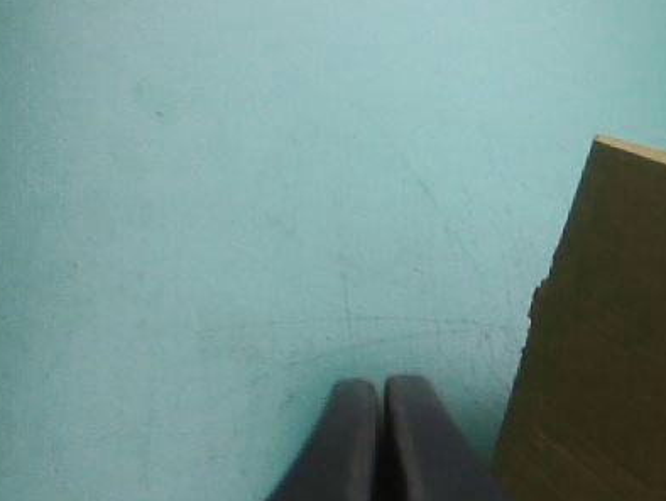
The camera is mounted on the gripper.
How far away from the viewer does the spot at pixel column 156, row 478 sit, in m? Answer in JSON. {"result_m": 0.319}
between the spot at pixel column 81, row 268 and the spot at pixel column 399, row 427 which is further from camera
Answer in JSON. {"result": "spot at pixel column 81, row 268"}
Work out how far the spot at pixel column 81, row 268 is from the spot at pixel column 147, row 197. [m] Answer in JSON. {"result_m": 0.046}
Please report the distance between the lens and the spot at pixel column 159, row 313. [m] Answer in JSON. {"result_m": 0.350}
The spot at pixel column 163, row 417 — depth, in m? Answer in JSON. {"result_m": 0.330}
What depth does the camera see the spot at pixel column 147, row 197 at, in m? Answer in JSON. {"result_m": 0.374}
